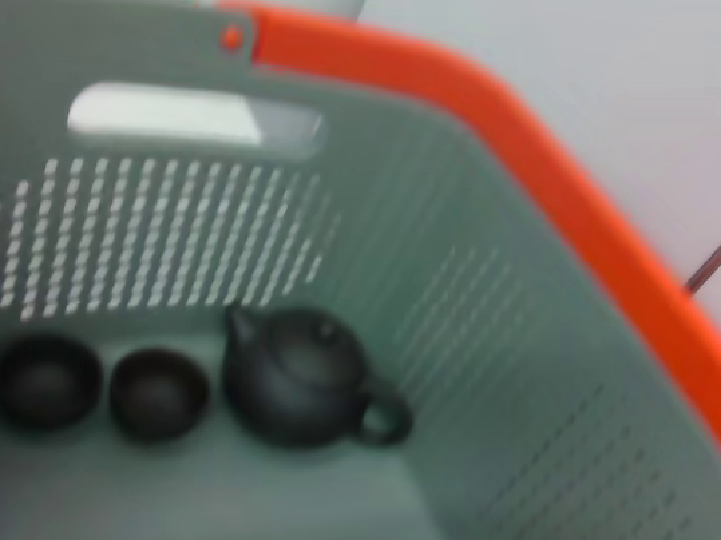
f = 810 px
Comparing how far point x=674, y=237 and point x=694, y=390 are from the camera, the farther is point x=674, y=237.
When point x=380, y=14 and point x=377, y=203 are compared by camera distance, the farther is point x=380, y=14.
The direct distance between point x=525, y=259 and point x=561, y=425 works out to 8 centimetres.
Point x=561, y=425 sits 36 centimetres from the camera.
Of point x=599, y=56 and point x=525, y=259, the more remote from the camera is point x=599, y=56.
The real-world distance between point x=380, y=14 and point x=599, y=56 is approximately 25 centimetres.
